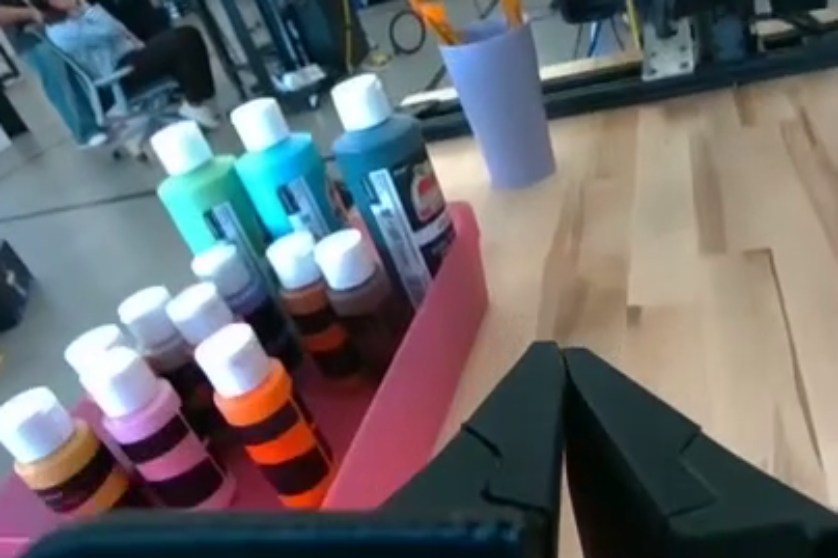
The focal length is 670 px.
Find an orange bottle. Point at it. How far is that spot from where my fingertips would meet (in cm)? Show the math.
Where the fingertips would meet: at (561, 372), depth ≈ 11.0 cm
Orange bottle: at (289, 453), depth ≈ 32.7 cm
Forward = object depth − fingertip depth = 32.7 − 11.0 = 21.7 cm
Right of the fingertips ≈ -11.3 cm
Down from the fingertips ≈ 7.8 cm
Total distance = √(forward² + right² + down²) = √(21.7² + (-11.3)² + 7.8²) = 25.7 cm
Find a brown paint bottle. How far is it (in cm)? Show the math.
Pixel: (372, 310)
Edges: (338, 316), (390, 286)
Apparent size = √((390 − 338)² + (316 − 286)²) = 60 px
True size ≈ 3.2 cm
Distance = focal length × true size / apparent size = 670 × 3.2 / 60 = 35.7 cm
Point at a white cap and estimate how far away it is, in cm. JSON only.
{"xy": [30, 424], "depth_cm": 29.4}
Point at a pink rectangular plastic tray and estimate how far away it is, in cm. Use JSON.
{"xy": [380, 424], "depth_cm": 28.8}
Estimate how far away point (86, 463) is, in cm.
30.8
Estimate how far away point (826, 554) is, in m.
0.035
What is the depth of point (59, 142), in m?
5.245
